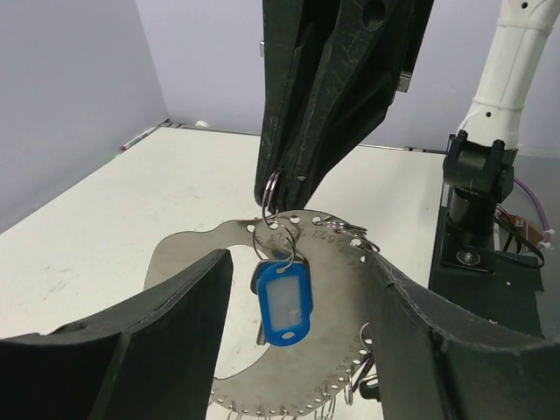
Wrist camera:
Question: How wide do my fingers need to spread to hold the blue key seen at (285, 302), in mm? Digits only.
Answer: 21

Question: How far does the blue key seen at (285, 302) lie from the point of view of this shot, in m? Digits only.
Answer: 0.157

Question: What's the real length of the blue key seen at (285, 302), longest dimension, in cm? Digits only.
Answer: 3.6

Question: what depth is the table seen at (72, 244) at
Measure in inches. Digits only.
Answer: 24.1

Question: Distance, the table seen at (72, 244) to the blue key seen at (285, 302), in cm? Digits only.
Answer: 59.0

